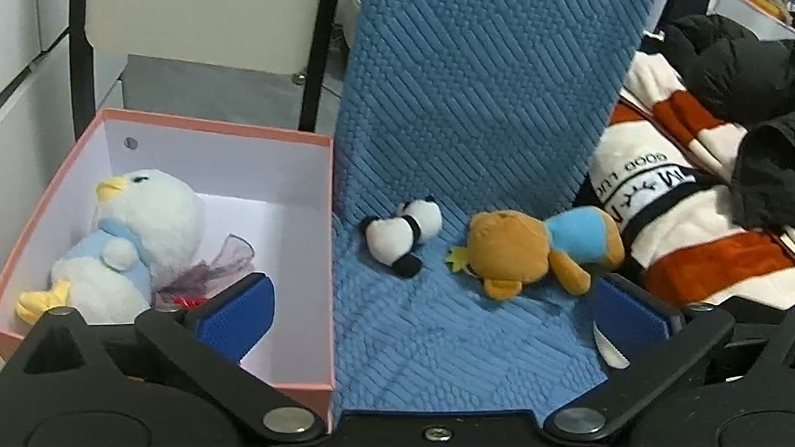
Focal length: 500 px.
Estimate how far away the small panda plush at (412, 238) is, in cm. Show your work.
Real size ~ 10.2 cm
Edges: (372, 254), (441, 227)
Apparent size = sqrt((441 - 372)**2 + (254 - 227)**2) = 74 px
Distance from the camera = focal length * real size / apparent size = 500 * 10.2 / 74 = 68.9 cm
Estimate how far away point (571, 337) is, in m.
0.611
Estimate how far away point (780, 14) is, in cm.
190.9
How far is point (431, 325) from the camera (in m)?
0.583
